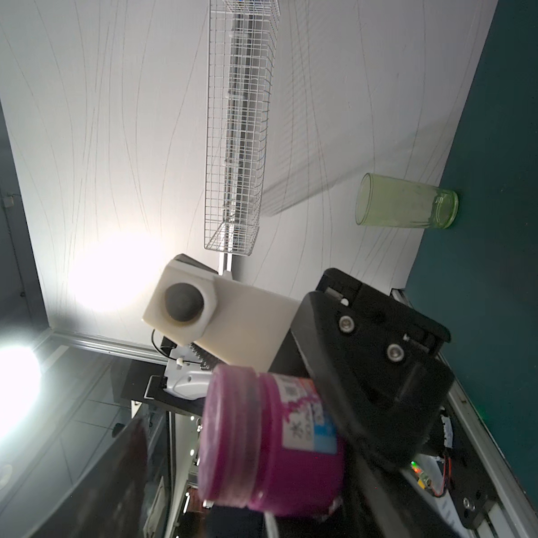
The off-center distance of the small pink paint jar from the gripper centerline is 0.008 m right.
